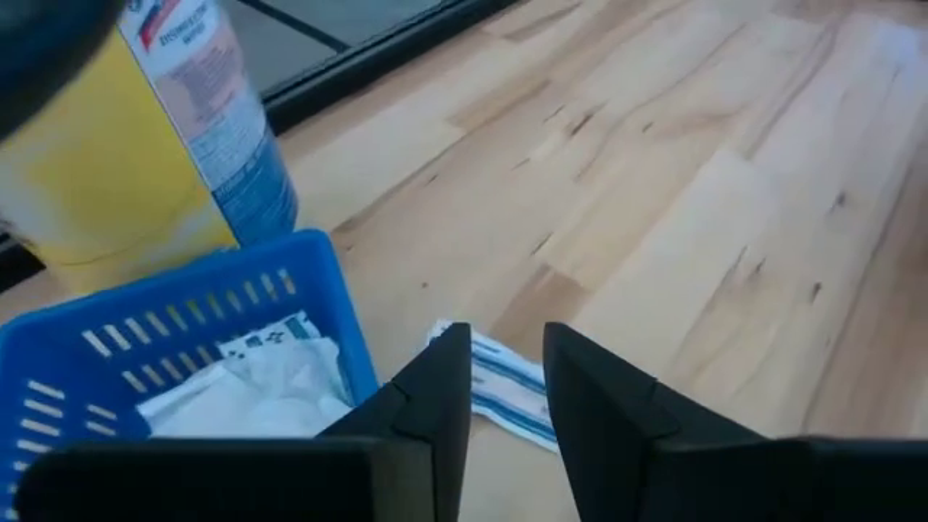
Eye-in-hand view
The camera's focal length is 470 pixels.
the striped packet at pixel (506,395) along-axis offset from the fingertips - 0.075 metres
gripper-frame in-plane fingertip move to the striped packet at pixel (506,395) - right: 0.007 metres, down: 0.066 metres
